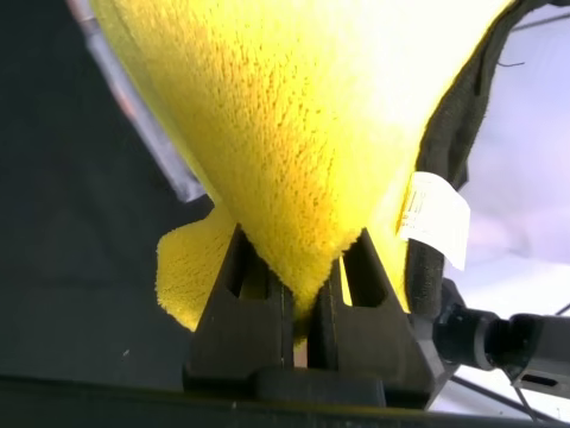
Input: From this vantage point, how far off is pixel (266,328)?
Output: 0.082 meters or so.
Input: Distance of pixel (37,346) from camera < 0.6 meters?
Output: Yes.
